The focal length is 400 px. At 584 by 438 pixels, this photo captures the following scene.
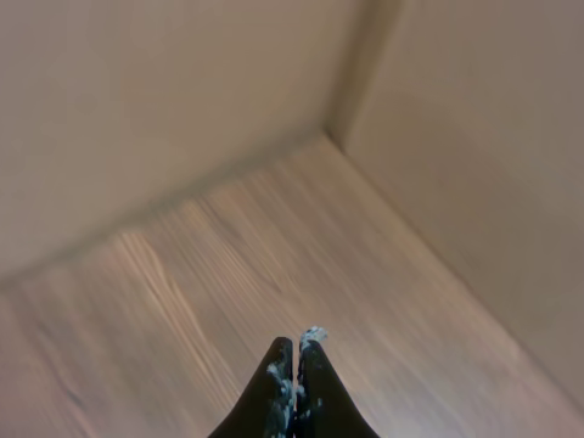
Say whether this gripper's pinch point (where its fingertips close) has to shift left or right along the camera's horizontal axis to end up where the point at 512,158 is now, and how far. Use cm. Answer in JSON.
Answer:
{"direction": "right", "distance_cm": 26.8}

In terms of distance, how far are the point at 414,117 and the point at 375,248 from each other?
0.218 meters

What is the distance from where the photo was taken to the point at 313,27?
0.559m

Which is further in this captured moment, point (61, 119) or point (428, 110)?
point (428, 110)

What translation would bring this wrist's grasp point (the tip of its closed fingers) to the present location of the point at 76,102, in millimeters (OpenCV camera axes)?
(-230, -157, 326)

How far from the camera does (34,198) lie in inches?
19.03

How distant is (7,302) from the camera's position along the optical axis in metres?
0.539

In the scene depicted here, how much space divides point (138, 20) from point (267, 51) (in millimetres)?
190

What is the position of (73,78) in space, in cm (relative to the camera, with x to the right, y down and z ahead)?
(-21.9, -14.1, 39.9)

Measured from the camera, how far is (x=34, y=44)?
13.87 inches

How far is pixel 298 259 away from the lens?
626 mm

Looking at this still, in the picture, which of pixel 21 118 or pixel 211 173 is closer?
pixel 21 118

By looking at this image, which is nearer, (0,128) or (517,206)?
(0,128)

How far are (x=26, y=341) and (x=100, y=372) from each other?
10.7 cm

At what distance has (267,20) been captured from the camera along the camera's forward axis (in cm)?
49.5

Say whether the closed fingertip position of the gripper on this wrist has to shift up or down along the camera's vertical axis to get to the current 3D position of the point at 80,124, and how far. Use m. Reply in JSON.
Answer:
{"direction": "up", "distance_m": 0.140}

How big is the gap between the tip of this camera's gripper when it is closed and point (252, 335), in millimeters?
482

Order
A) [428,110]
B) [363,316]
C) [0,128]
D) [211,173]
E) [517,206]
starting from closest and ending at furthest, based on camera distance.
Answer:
[0,128] → [517,206] → [428,110] → [363,316] → [211,173]

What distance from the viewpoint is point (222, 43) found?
48.2cm

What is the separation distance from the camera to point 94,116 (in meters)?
0.448

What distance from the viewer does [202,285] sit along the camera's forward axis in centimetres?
58.5

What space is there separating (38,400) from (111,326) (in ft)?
0.372

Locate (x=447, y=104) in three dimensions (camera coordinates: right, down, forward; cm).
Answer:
(20.5, -15.2, 51.5)

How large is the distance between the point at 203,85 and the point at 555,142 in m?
0.424

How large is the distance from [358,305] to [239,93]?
360mm

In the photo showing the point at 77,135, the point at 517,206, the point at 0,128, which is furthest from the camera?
the point at 517,206

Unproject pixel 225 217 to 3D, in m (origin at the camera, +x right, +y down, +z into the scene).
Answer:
(-0.108, -0.003, 0.650)
